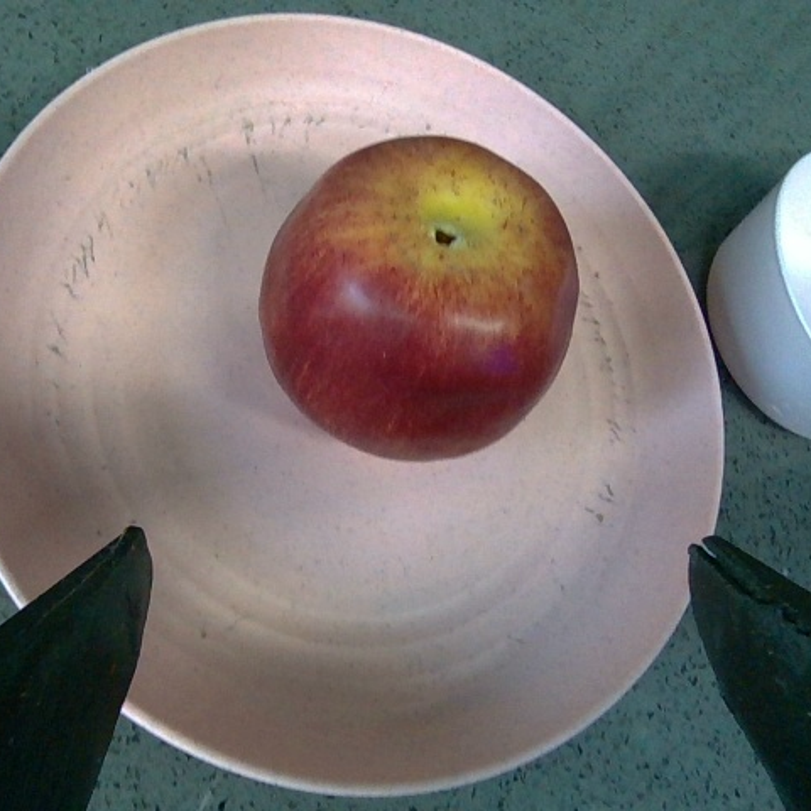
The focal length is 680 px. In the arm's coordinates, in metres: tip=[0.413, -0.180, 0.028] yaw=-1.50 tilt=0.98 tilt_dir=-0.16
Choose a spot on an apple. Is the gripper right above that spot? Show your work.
Apple: pixel (414, 296)
Spot straight below the gripper: (271, 624)
Gap right in the picture: about 0.009 m
Gap up in the picture: about 0.058 m
Picture right, in the arm's axes = (cos(yaw), sin(yaw)) = (cos(-1.50), sin(-1.50)) = (0.071, -0.997)
Picture up, in the arm's axes = (-sin(yaw), cos(yaw)) = (0.997, 0.071)
Move = gap right * picture right + gap up * picture up = 0.009 * (0.071, -0.997) + 0.058 * (0.997, 0.071) = (0.058, -0.005) m
Goal = tip + move = (0.413, -0.180) + (0.058, -0.005) = (0.471, -0.185) m
Distance to move = sqrt(0.058^2 + (-0.005)^2) = 0.058 m
Lined up (within 0.02 m)? 0.058 >= 0.02, so no
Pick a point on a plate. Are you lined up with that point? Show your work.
Plate: pixel (120, 340)
Spot straight below the gripper: (271, 624)
Gap right in the picture: about -0.050 m
Gap up in the picture: about 0.075 m
Picture right, in the arm's axes = (cos(yaw), sin(yaw)) = (cos(-1.50), sin(-1.50)) = (0.071, -0.997)
Picture up, in the arm's axes = (-sin(yaw), cos(yaw)) = (0.997, 0.071)
Move = gap right * picture right + gap up * picture up = -0.050 * (0.071, -0.997) + 0.075 * (0.997, 0.071) = (0.071, 0.055) m
Goal = tip + move = (0.413, -0.180) + (0.071, 0.055) = (0.484, -0.125) m
Distance to move = sqrt(0.071^2 + 0.055^2) = 0.090 m
Lined up (within 0.02 m)? 0.090 >= 0.02, so no
